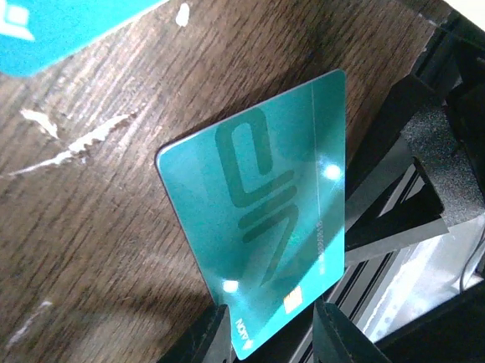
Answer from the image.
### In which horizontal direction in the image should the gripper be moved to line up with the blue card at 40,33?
left

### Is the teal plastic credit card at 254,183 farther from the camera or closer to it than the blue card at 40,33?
farther

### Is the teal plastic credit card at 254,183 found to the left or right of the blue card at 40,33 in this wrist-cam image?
right

